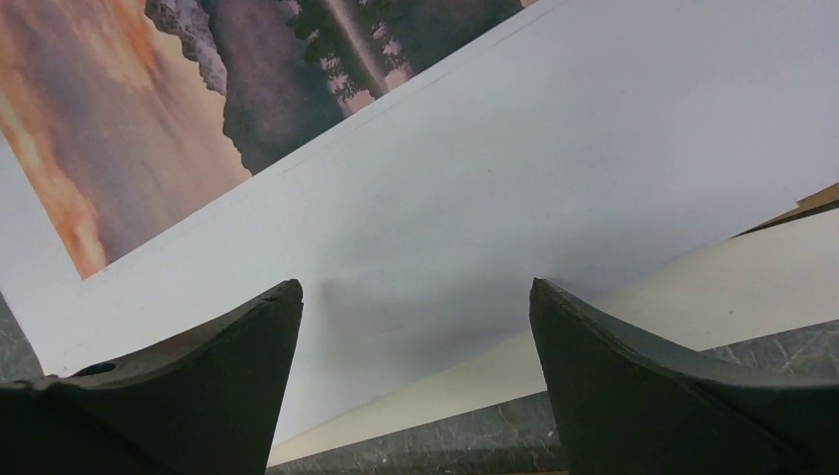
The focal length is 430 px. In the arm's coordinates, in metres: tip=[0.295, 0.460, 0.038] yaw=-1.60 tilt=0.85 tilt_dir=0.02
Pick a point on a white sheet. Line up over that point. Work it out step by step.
White sheet: at (554, 148)
Going straight down, the gripper lands at: (416, 282)
Gap right in the image ≈ 0.050 m
Gap up in the image ≈ 0.048 m
Image right, in the arm's axes = (cos(yaw), sin(yaw)) = (cos(-1.60), sin(-1.60)) = (-0.029, -1.000)
Image up, in the arm's axes = (-sin(yaw), cos(yaw)) = (1.000, -0.029)
Move = gap right * image right + gap up * image up = 0.050 * (-0.029, -1.000) + 0.048 * (1.000, -0.029) = (0.047, -0.051) m
Target = tip + move = (0.295, 0.460) + (0.047, -0.051) = (0.342, 0.409) m
Distance to move = sqrt(0.047^2 + (-0.051)^2) = 0.069 m
Already lined up (within 0.02 m)? 0.069 >= 0.02, so no
